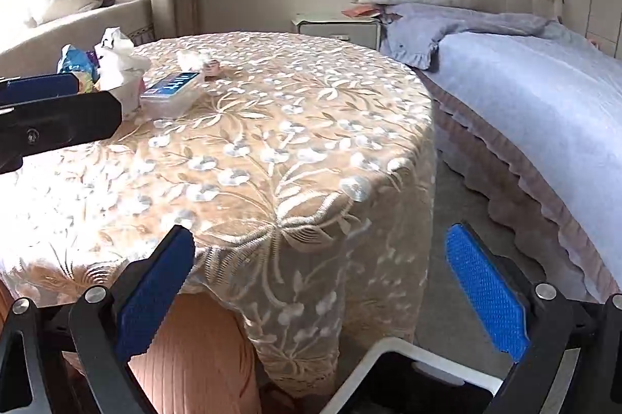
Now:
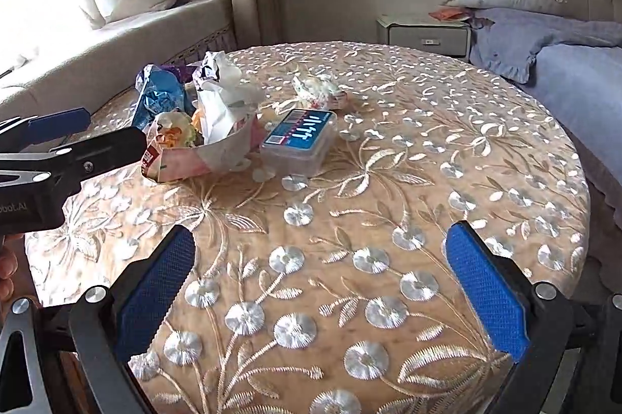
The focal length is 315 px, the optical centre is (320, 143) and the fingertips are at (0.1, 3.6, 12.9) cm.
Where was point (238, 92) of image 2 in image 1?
[130, 61]
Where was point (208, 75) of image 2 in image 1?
[105, 46]
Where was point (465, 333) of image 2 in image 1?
[261, 206]
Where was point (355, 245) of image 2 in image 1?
[194, 155]
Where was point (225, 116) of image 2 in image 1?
[117, 77]
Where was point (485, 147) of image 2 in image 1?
[332, 94]
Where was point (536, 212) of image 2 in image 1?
[362, 133]
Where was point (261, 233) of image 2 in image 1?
[130, 153]
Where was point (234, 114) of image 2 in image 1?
[124, 76]
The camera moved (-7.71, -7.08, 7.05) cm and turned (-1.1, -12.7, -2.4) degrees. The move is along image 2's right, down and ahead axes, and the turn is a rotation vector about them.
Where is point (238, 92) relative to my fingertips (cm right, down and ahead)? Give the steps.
Same point in image 1: (130, 61)
Lens distortion: too large to triangulate
Depth ≈ 30.7 cm
Right of the camera ≈ -8.2 cm
Down from the camera ≈ -5.1 cm
Offset = (right, down, depth) − fingertips = (-8.2, -5.1, 30.7) − (0.1, 3.6, 12.9) = (-8.3, -8.7, 17.8) cm
Is that point where the fingertips would close? no
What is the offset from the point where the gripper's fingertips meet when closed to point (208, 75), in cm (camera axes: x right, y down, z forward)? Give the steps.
Same point in image 1: (105, 46)
Lens distortion: too large to triangulate
Depth ≈ 29.3 cm
Right of the camera ≈ -11.1 cm
Down from the camera ≈ -6.7 cm
Offset = (right, down, depth) − fingertips = (-11.1, -6.7, 29.3) − (0.1, 3.6, 12.9) = (-11.2, -10.3, 16.4) cm
Is that point where the fingertips would close? no
